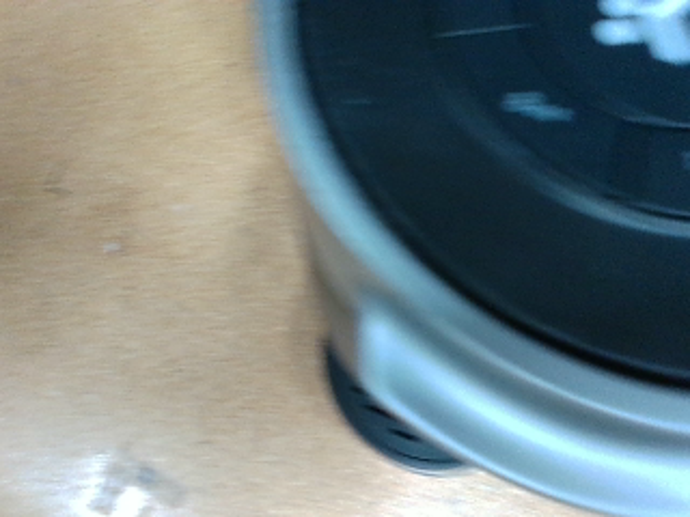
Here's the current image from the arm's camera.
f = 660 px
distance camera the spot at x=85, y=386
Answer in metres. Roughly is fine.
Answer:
0.38
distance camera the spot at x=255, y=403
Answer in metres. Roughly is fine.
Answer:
0.38
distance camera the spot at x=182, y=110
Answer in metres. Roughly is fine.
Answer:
0.44
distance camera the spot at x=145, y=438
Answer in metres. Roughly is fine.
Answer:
0.37
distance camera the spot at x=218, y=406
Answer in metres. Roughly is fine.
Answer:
0.38
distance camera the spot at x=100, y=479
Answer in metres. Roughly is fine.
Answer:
0.36
